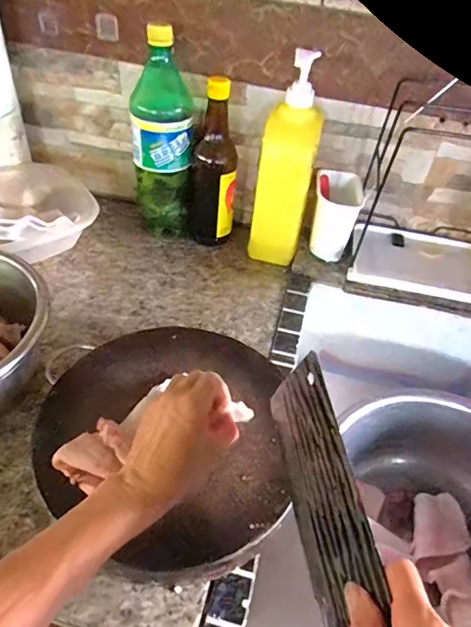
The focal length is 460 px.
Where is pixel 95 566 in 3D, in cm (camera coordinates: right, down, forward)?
(-9.6, 17.4, 31.6)

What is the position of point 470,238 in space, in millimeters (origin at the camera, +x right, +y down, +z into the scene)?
(343, -110, 673)

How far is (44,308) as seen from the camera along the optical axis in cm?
45.8

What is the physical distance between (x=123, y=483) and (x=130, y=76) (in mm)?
543

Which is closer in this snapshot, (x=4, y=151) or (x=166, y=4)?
(x=166, y=4)

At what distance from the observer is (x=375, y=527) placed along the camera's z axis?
605 millimetres

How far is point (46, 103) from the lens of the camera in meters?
0.702

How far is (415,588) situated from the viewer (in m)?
0.257

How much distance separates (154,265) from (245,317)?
0.539 feet

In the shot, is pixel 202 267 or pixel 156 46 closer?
pixel 156 46

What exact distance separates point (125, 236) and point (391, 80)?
0.433 meters

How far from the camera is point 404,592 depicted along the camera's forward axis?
25.7cm

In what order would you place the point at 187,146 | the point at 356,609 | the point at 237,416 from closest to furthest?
the point at 356,609 < the point at 237,416 < the point at 187,146

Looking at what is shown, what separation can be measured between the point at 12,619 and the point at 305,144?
1.824ft

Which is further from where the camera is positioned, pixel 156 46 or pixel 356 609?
pixel 156 46

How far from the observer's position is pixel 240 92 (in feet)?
2.049

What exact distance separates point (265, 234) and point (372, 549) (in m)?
0.469

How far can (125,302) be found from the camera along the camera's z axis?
619 millimetres

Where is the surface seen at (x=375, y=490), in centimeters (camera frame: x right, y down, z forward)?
(19.7, 24.8, 64.7)

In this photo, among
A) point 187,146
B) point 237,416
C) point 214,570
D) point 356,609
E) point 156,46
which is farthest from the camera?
point 187,146

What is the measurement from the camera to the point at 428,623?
9.36 inches

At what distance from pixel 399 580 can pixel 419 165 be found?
535 millimetres

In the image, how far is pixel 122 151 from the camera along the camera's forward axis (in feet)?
2.430
